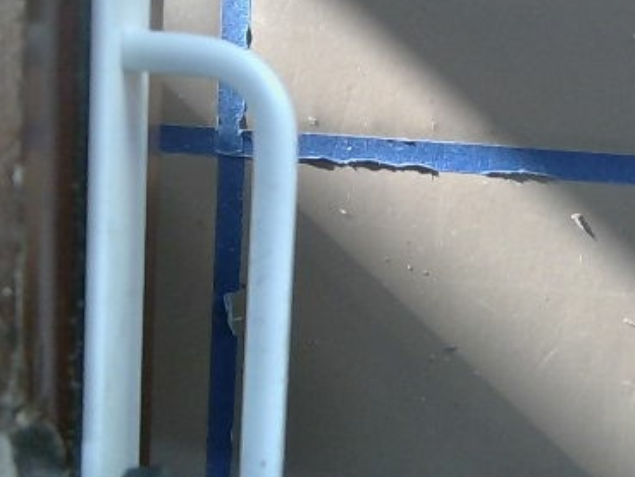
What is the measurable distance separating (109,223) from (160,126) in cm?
15.6

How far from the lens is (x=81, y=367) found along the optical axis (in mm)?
136

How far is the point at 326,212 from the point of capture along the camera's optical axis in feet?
0.924

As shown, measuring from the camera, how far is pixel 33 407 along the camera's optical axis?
0.124 meters

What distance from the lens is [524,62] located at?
0.263 metres

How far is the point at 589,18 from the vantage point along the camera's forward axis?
0.257 meters

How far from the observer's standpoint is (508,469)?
0.285 m

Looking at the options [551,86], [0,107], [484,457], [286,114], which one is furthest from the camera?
[484,457]

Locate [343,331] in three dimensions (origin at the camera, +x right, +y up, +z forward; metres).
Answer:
(0.009, -0.033, 0.287)

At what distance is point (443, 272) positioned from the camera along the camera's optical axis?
27.8cm

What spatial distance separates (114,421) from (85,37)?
0.067 m

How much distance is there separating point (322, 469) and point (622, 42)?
18.2 centimetres

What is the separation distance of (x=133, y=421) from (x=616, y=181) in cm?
18.0

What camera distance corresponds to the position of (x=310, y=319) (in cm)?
28.8

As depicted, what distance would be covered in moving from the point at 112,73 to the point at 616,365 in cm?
20.8

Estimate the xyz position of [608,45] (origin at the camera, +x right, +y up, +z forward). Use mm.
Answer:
(96, 64, 258)

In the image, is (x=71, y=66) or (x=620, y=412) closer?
(x=71, y=66)

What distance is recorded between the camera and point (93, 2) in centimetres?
13.1

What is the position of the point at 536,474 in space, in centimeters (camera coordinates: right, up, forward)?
(7.7, -8.3, 28.3)

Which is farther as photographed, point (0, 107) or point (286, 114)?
point (286, 114)

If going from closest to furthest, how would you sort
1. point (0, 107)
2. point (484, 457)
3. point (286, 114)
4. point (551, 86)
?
point (0, 107)
point (286, 114)
point (551, 86)
point (484, 457)

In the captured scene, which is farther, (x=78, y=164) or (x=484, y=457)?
(x=484, y=457)

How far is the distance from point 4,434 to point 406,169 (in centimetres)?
17.6
